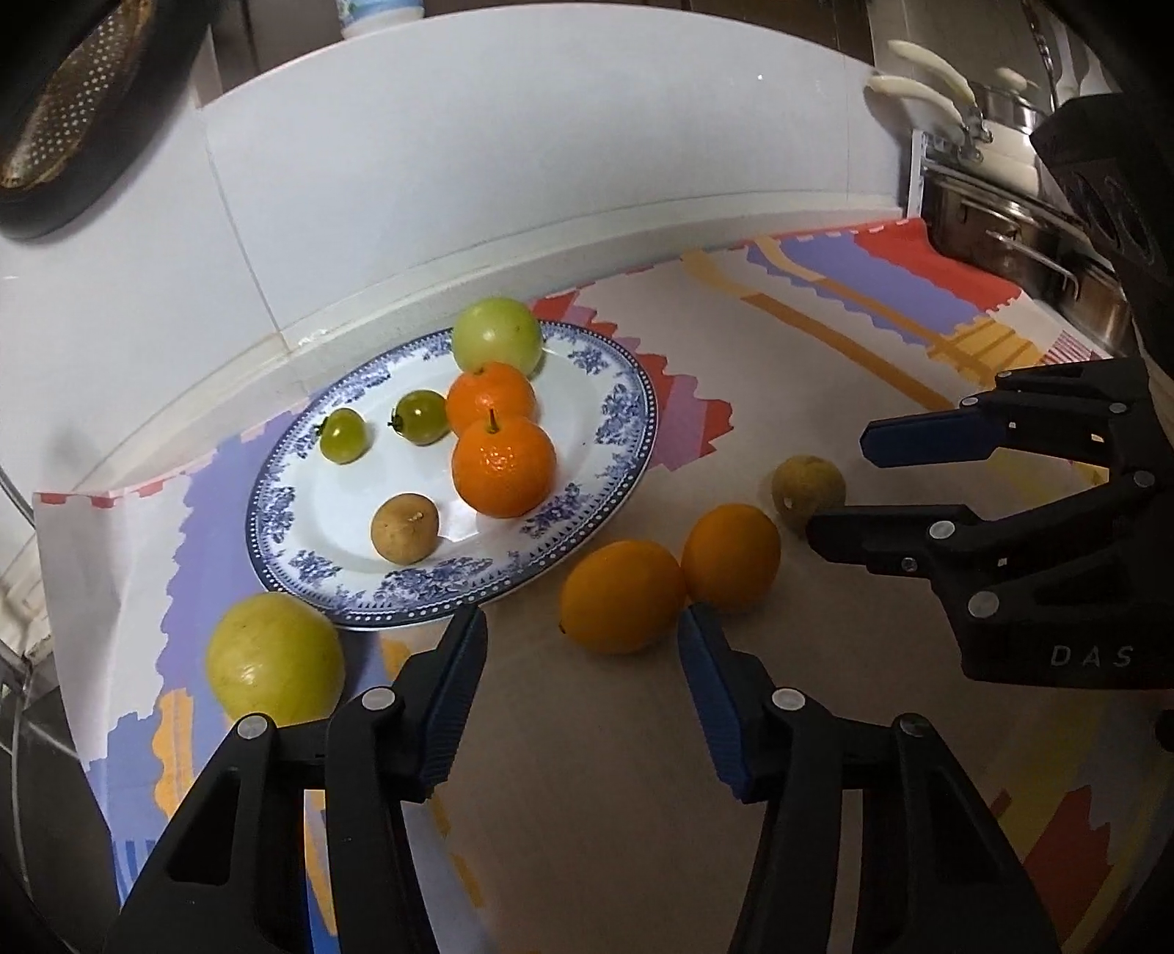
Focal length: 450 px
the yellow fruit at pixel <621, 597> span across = 0.036 m
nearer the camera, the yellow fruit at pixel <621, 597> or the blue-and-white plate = the yellow fruit
